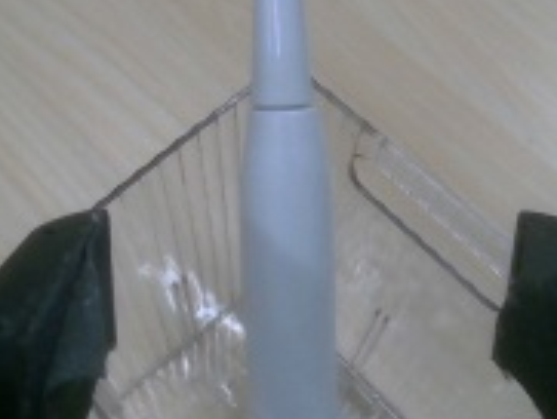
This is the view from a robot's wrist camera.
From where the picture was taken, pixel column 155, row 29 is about three hundred thirty-four millimetres away.
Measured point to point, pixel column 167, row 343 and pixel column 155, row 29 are one hundred sixty-nine millimetres apart.
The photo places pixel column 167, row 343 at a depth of two hundred thirty-nine millimetres.
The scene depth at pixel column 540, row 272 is ninety millimetres.
